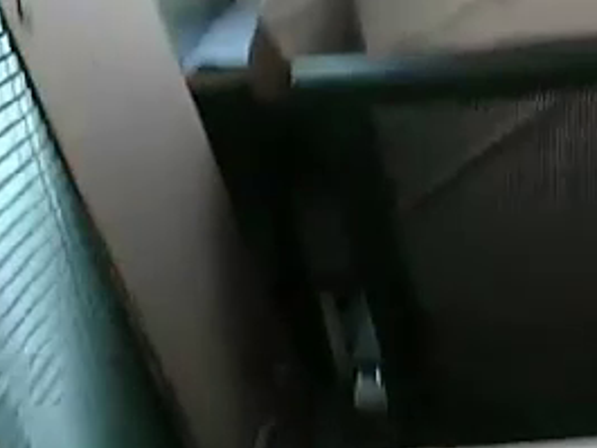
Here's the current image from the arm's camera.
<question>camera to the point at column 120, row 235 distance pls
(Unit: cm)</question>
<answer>Estimated at 116.8 cm.</answer>
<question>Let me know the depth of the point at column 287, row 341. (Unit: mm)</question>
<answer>Maybe 1611 mm.</answer>
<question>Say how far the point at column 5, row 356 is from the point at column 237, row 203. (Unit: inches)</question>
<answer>My estimate is 22.0 in.</answer>
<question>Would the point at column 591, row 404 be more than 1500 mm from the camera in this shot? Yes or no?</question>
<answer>no</answer>
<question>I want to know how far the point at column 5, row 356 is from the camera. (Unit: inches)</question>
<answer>39.5 in.</answer>
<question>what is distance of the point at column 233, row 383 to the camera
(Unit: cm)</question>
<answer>Maybe 139.0 cm.</answer>
